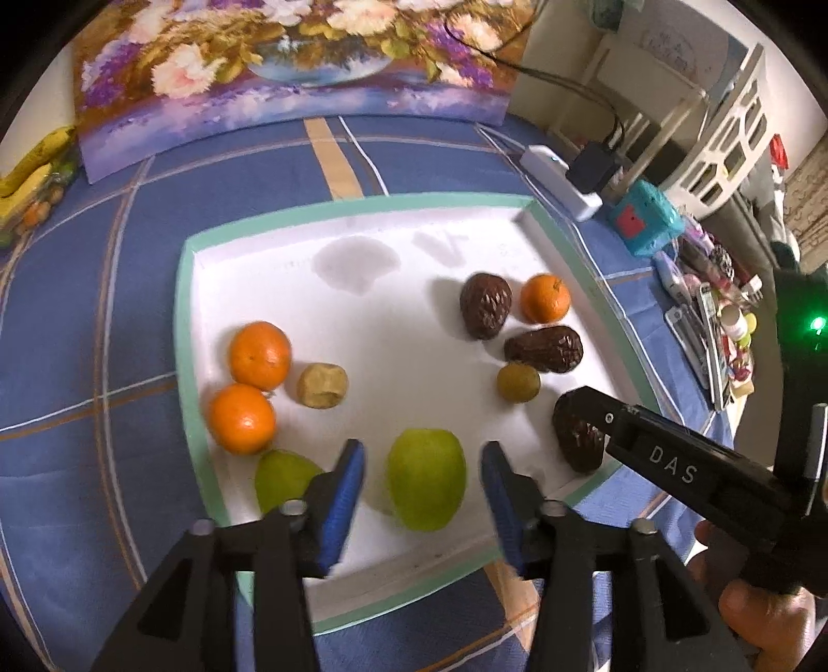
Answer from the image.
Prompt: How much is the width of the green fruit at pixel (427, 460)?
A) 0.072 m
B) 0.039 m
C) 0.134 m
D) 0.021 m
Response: B)

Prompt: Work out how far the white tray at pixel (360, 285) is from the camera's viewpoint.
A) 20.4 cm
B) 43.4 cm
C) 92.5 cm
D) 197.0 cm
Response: A)

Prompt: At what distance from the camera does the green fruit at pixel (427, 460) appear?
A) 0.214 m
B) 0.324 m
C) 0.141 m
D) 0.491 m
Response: C)

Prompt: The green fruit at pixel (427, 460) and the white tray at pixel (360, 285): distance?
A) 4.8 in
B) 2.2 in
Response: A)

